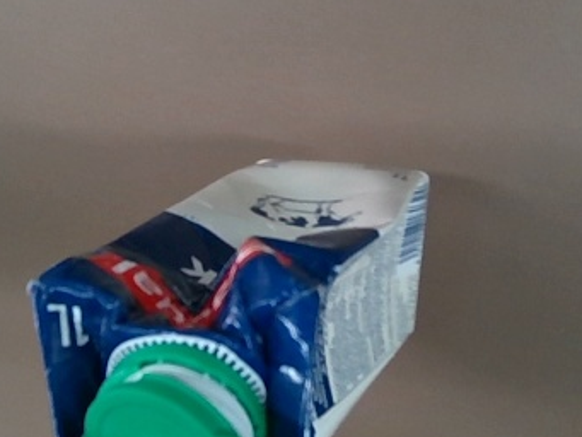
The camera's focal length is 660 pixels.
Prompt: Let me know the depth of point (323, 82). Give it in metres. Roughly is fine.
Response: 0.34 metres.

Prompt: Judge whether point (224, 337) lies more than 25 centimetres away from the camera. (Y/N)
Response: N.

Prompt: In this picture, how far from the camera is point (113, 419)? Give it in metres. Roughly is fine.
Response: 0.10 metres.

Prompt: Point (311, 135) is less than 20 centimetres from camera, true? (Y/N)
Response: N.

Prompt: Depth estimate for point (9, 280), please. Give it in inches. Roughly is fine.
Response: 15 inches.

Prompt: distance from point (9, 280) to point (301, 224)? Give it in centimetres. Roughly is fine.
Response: 26 centimetres.

